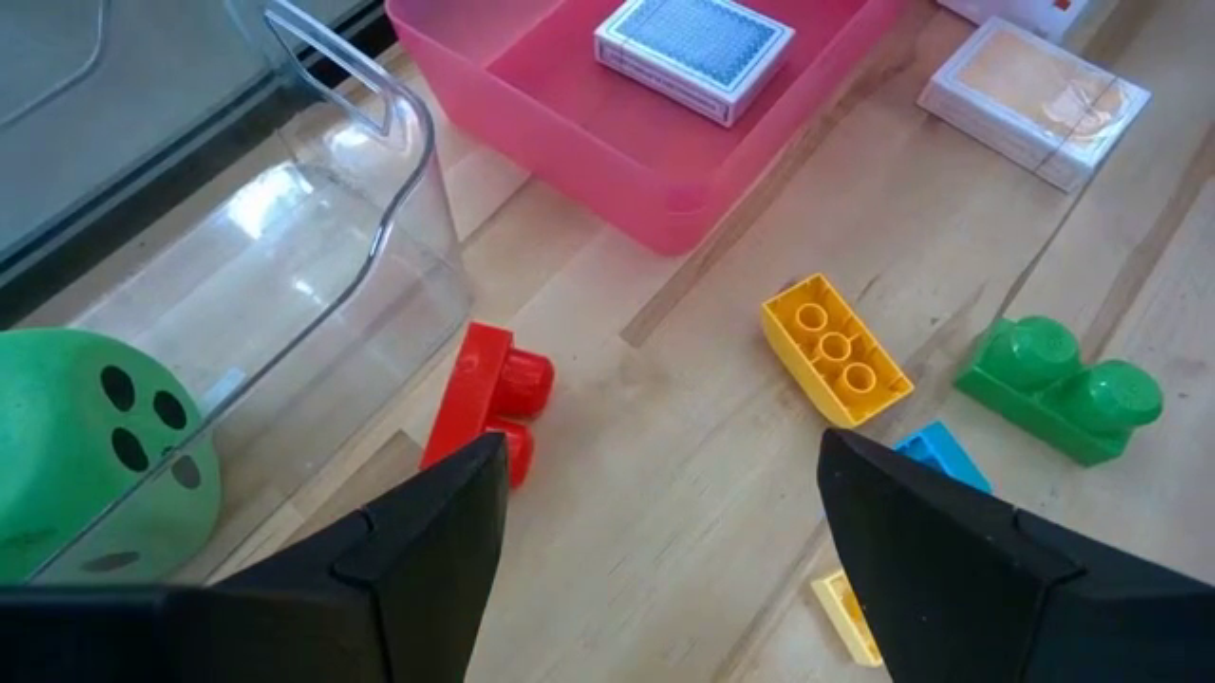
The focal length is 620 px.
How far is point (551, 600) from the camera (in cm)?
24.0
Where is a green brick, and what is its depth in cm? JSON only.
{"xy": [1058, 386], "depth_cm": 24.5}
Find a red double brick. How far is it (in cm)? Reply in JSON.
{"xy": [483, 395], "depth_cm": 24.3}
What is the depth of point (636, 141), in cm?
33.1
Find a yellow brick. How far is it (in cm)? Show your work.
Pixel: (836, 350)
Opposite edges: (781, 293), (878, 414)
Span in the image = sqrt((878 - 781)^2 + (414 - 293)^2) = 155 px
Actual span: about 6.4 cm
Distance from the camera = focal length * actual span / span in the image = 620 * 6.4 / 155 = 25.6 cm
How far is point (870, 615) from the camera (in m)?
0.091
